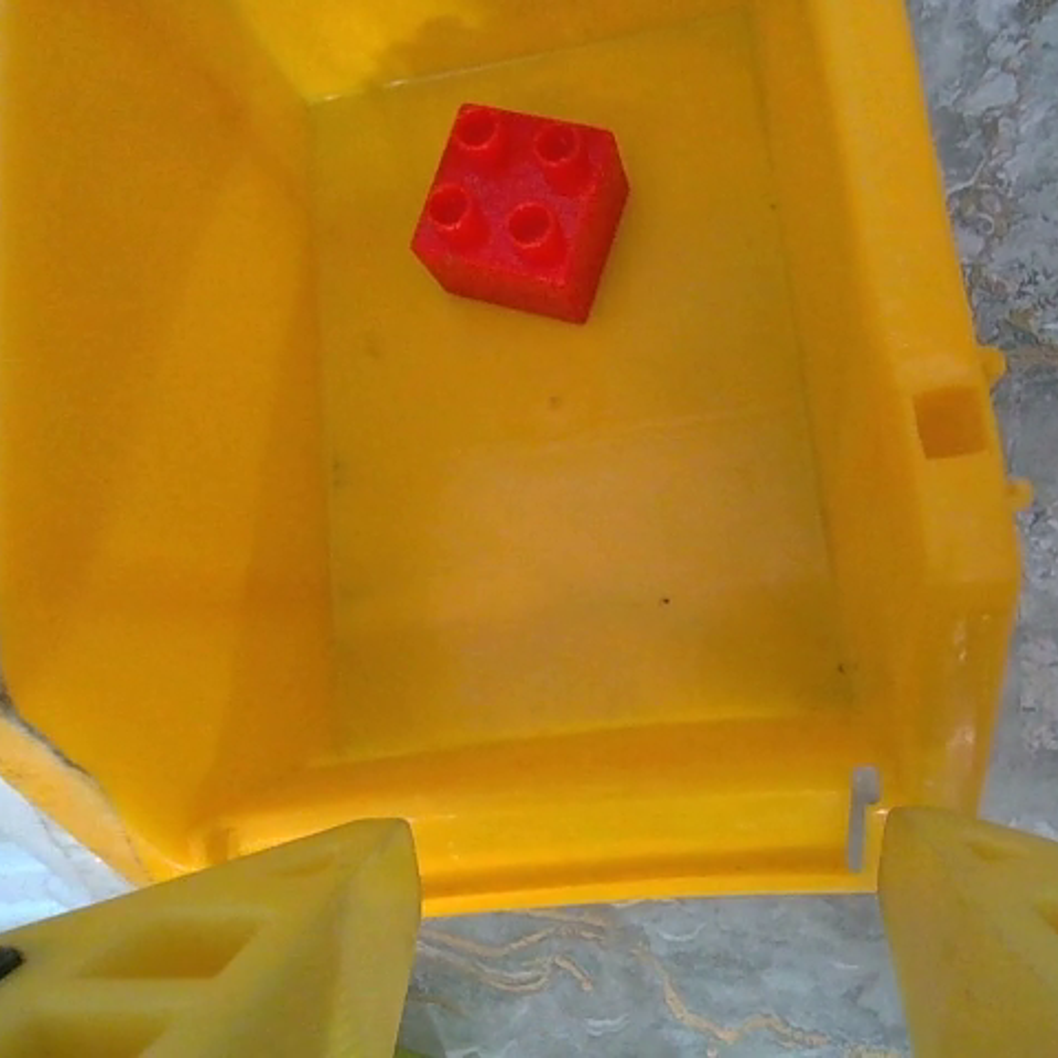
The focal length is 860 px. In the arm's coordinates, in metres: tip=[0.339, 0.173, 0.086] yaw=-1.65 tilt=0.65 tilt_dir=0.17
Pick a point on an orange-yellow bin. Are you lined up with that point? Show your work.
Orange-yellow bin: at (880, 397)
Going straight down, the gripper lands at: (682, 822)
Offset right in the picture ≈ 0.026 m
Offset up in the picture ≈ 0.047 m
Picture right, in the arm's axes = (cos(yaw), sin(yaw)) = (cos(-1.65), sin(-1.65)) = (-0.079, -0.997)
Picture up, in the arm's axes = (-sin(yaw), cos(yaw)) = (0.997, -0.079)
Move = offset right · picture right + offset up · picture up = 0.026 · (-0.079, -0.997) + 0.047 · (0.997, -0.079) = (0.045, -0.030) m
Goal = tip + move = (0.339, 0.173) + (0.045, -0.030) = (0.384, 0.143) m
Distance to move = √(0.045² + (-0.030)²) = 0.054 m
Lined up (within 0.02 m)? 0.054 ≥ 0.02, so no
